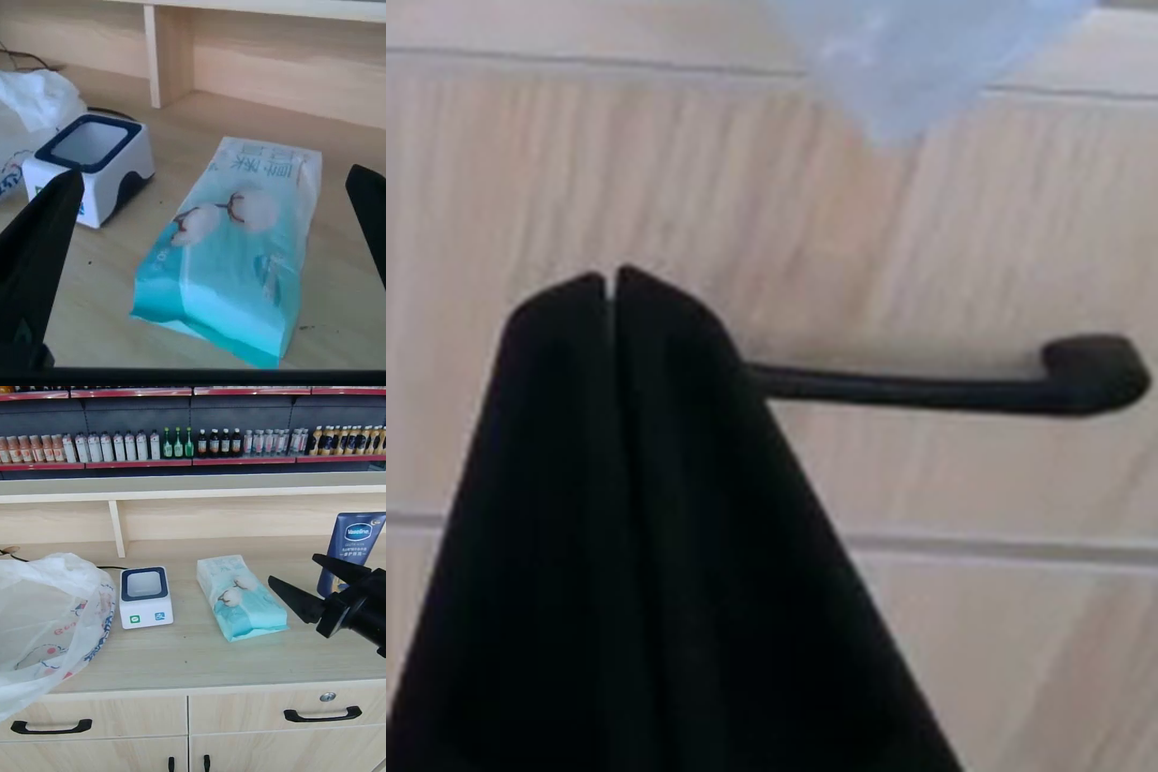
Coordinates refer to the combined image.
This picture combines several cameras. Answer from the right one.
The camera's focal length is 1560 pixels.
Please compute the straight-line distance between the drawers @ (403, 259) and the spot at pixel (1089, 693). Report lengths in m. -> 0.235 m
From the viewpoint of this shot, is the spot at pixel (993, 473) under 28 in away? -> yes
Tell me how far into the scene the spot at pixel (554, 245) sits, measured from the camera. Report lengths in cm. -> 30.9 cm
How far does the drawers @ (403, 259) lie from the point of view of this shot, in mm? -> 305 mm
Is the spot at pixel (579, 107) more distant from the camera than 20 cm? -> yes
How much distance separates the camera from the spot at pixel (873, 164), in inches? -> 12.1 in
